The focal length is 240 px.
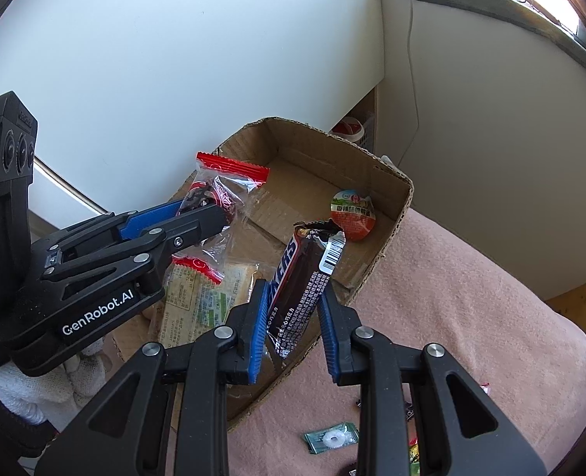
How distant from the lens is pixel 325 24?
256mm

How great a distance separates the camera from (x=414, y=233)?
0.196 meters

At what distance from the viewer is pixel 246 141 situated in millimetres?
224

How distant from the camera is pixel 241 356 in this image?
72 mm

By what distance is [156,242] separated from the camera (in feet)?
0.315

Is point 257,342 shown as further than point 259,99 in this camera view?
No

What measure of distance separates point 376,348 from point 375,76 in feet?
1.932

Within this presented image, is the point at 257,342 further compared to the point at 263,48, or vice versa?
the point at 263,48

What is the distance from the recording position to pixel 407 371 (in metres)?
0.063

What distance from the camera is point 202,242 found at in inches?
5.66

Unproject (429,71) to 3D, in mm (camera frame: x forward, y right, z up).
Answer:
(362, 301, 357)

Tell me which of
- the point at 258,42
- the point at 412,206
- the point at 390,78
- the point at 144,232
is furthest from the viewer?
the point at 412,206

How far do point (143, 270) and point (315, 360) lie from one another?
0.153 metres

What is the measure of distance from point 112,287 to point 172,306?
12.0 cm

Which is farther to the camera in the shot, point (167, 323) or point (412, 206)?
point (412, 206)

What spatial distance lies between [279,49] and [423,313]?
34.0 centimetres

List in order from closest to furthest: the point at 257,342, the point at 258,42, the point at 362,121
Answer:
the point at 257,342 < the point at 258,42 < the point at 362,121

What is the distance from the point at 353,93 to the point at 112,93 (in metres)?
0.444

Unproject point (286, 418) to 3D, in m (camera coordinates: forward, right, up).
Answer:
(0.160, -0.005, -0.153)

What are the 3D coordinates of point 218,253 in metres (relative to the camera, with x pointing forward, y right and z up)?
(0.147, -0.048, -0.010)

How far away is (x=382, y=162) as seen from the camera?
0.520 feet

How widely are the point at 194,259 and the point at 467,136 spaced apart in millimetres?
611

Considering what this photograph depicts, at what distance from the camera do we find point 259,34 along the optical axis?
8.05 inches
